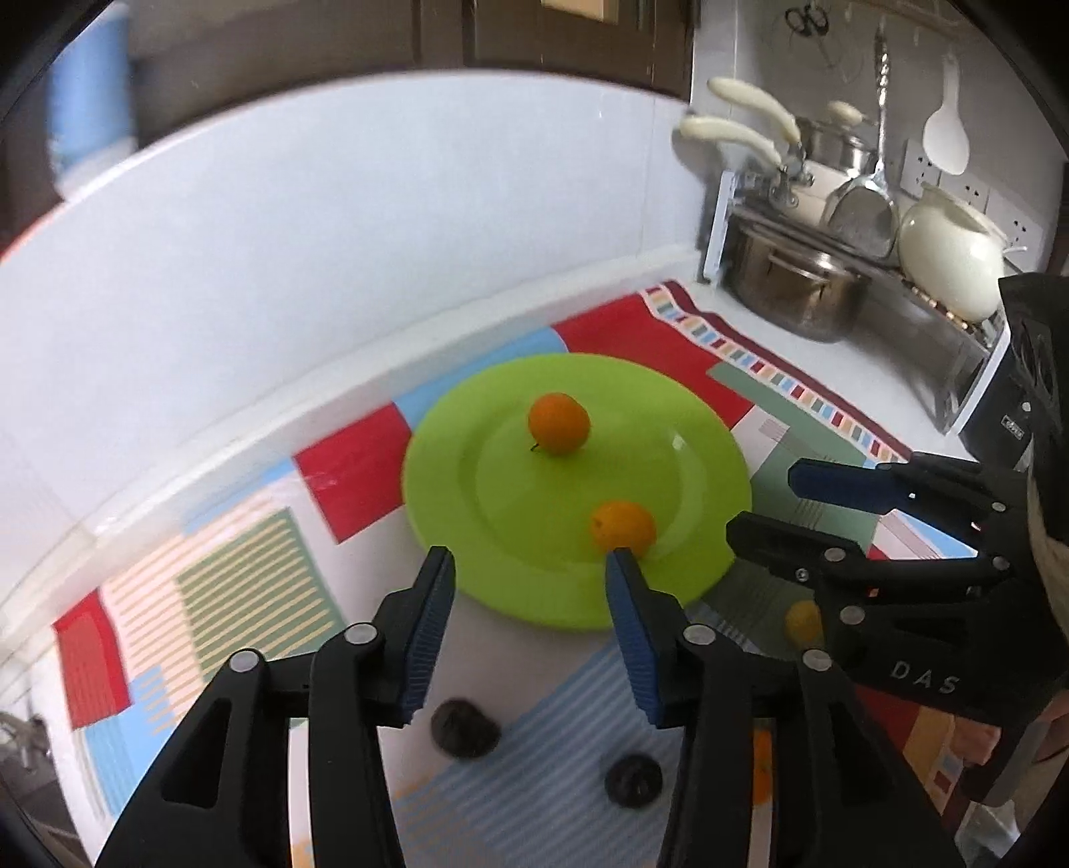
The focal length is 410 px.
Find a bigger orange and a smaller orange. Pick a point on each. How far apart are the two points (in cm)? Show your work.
Bigger orange: at (558, 432), depth ≈ 24.5 cm
Smaller orange: at (623, 528), depth ≈ 19.2 cm
Offset in the image plane ≈ 5.6 cm
Depth offset = 24.5 - 19.2 = 5.3 cm
Straight-line distance = √(offset in the image plane² + depth offset²) = √(5.6² + 5.3²) = 7.7 cm
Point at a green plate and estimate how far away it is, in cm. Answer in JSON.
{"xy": [669, 435], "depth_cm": 27.8}
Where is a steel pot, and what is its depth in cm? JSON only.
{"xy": [796, 294], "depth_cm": 38.0}
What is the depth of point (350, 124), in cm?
16.2
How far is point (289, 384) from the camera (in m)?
0.24
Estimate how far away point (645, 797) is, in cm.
12.1
